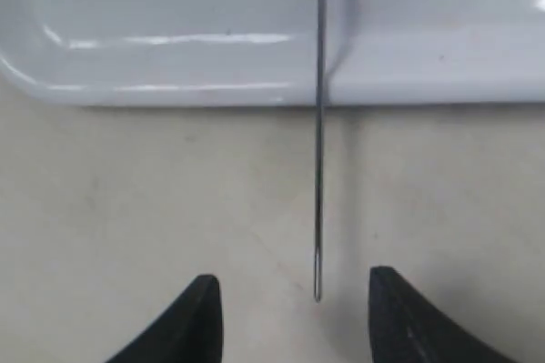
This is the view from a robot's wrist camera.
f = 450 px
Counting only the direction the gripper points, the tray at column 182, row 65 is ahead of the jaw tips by 2 inches.
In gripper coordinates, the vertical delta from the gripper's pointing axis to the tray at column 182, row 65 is 2 inches up.
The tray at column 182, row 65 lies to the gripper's left.
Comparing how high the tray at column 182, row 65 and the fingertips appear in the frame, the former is higher.
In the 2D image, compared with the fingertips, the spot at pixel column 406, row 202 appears higher.
